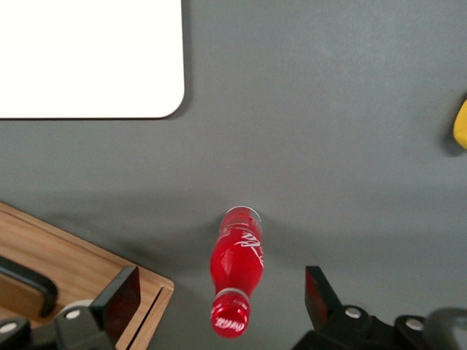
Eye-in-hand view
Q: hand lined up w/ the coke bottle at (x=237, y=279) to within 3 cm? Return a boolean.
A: False
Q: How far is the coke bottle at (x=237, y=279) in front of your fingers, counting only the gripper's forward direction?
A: 3.1 in
